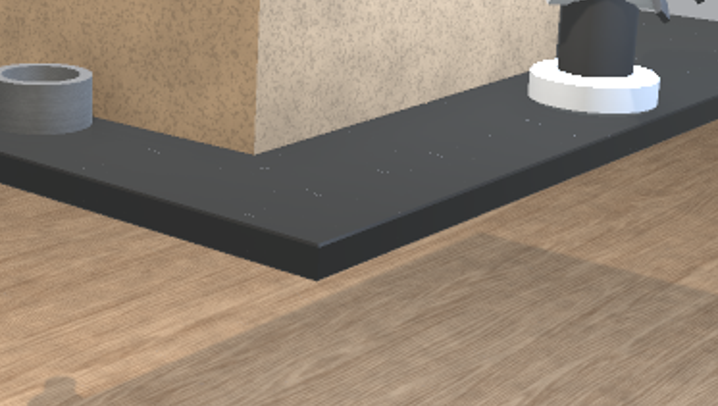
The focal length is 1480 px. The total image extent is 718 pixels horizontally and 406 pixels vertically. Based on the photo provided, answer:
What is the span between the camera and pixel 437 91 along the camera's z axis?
160.4 centimetres

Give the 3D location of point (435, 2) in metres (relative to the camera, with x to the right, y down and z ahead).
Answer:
(0.081, -0.210, 1.562)

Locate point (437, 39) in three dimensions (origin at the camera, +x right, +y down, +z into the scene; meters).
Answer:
(0.084, -0.174, 1.581)

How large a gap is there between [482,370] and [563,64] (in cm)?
99.9

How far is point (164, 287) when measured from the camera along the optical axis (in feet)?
9.131

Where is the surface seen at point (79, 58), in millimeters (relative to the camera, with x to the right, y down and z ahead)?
(-275, -142, 1445)

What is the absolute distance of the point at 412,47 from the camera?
154.1cm

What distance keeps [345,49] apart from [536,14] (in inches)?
15.68

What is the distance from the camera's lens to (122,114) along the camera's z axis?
1.429 meters

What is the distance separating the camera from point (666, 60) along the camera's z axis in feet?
6.163

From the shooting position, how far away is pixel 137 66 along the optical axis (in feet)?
4.607

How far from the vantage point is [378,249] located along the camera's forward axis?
3.877 ft

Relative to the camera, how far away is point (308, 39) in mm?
1382

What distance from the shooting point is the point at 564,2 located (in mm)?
1579
